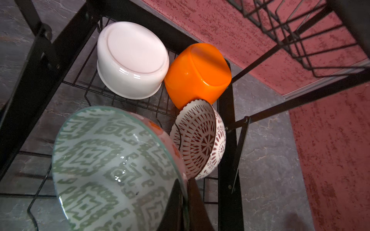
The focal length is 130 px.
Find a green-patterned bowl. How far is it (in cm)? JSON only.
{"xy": [111, 168], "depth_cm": 13.8}
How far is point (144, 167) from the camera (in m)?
0.138
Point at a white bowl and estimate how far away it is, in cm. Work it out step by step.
Position in the image: (132, 60)
Opposite edges: (114, 92), (145, 27)
Apparent span = √((145 − 114)² + (92 − 27)²) = 72 px
Actual span ≈ 10.8 cm
Distance = focal length × actual span / apparent span = 130 × 10.8 / 72 = 19.5 cm
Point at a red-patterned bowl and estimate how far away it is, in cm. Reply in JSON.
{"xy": [200, 141], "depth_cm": 23.1}
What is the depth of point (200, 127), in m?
0.235
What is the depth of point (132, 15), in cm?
23.8
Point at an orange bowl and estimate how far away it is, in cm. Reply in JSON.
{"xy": [197, 73], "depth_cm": 19.6}
